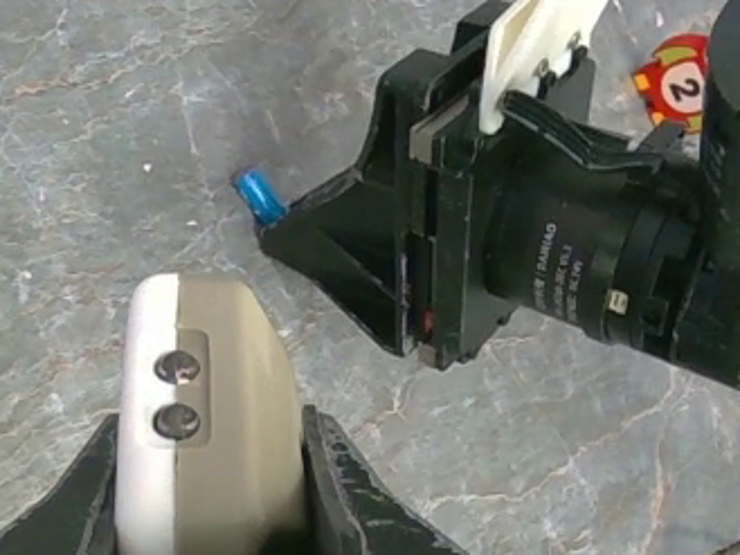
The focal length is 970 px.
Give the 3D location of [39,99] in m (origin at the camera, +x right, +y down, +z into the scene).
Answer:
(-0.112, -0.060, 0.317)

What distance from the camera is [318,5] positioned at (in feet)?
1.382

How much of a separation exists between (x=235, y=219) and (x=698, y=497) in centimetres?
34.4

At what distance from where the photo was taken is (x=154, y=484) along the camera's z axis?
10.3cm

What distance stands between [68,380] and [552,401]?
26.3 centimetres

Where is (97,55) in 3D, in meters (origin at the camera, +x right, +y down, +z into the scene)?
(-0.097, -0.079, 0.336)

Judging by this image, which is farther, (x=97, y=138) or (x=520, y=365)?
(x=520, y=365)

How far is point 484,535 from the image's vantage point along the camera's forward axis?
437 mm

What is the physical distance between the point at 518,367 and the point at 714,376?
21.1 cm

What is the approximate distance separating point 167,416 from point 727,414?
56.2 centimetres

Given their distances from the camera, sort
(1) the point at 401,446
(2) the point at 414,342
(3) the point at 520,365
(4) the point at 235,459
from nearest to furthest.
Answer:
(4) the point at 235,459 < (2) the point at 414,342 < (1) the point at 401,446 < (3) the point at 520,365

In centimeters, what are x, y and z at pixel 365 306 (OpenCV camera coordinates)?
(-0.3, 1.1, 34.5)

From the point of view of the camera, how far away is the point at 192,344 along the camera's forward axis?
11.3 cm

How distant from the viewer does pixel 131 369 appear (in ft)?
0.366

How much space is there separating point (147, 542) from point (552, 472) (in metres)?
0.401

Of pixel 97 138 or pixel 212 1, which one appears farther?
pixel 212 1

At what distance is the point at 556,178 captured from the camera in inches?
10.87

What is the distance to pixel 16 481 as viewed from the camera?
287 millimetres

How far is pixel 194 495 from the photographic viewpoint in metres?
0.102

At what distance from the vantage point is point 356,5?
43.9cm

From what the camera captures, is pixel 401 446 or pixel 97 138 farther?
pixel 401 446

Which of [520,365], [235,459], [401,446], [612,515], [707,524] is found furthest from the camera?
[707,524]

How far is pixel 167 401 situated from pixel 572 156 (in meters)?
0.191
